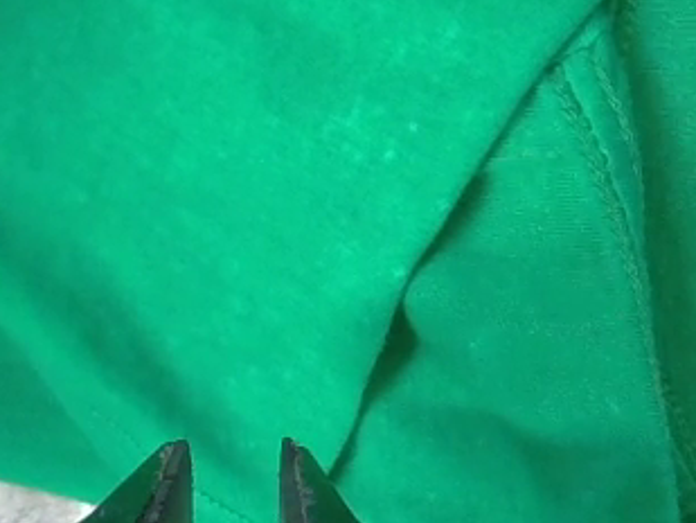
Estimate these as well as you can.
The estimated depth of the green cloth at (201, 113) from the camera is 18.5 cm.
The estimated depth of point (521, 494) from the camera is 16.7 cm.
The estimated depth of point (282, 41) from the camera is 17.5 cm.
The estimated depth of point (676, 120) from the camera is 15.5 cm.
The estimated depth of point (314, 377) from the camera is 18.0 cm.
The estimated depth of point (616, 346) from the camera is 15.1 cm.
